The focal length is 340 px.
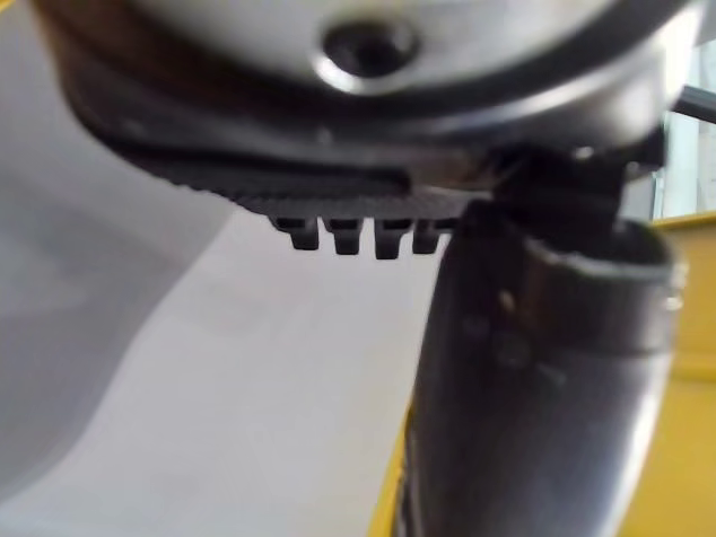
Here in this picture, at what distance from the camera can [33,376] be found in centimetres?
15.6

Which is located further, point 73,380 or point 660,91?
point 73,380

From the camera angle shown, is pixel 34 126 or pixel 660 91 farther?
pixel 34 126

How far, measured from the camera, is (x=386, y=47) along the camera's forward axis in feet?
0.141

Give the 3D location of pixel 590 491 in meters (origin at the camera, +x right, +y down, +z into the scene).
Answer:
(0.032, 0.030, 0.043)

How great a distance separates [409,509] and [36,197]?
0.200m

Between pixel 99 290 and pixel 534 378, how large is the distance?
0.654ft

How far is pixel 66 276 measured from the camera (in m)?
0.165

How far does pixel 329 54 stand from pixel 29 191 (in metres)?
0.184

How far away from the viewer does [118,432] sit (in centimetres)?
17.4

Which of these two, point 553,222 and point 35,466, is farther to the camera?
point 35,466

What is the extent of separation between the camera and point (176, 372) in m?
0.192

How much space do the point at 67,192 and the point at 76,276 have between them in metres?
0.040

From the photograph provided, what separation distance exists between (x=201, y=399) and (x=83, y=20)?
0.191 meters

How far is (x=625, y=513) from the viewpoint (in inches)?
8.86

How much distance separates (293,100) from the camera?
1.82 inches

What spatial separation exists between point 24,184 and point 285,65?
0.180 m

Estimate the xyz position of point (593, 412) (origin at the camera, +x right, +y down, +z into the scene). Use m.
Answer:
(0.032, 0.019, 0.043)

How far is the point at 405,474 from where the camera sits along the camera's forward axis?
63mm

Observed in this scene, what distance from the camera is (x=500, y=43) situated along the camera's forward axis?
41 millimetres

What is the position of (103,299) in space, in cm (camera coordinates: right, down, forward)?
(-12.7, 1.6, 17.3)
